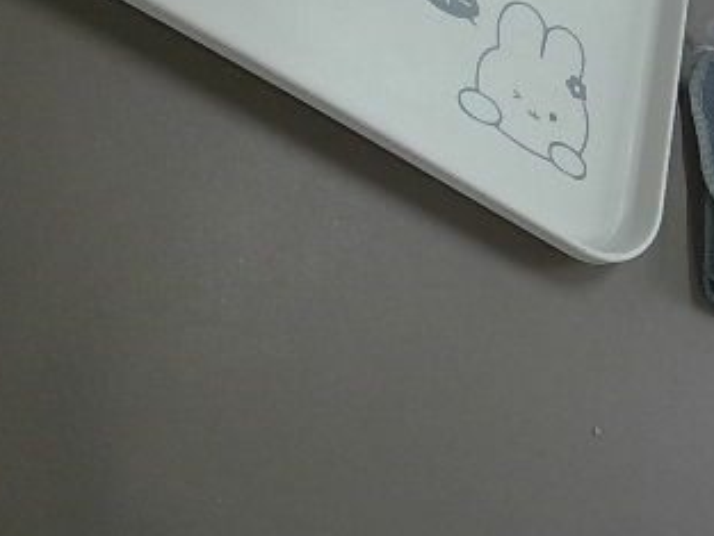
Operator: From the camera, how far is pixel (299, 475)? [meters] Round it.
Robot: approx. 0.30 m
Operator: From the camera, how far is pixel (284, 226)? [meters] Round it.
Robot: approx. 0.32 m
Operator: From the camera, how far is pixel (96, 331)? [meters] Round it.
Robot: approx. 0.28 m
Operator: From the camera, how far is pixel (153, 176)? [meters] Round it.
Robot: approx. 0.30 m
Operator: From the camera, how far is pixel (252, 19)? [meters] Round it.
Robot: approx. 0.33 m
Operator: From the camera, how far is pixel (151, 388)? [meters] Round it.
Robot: approx. 0.28 m
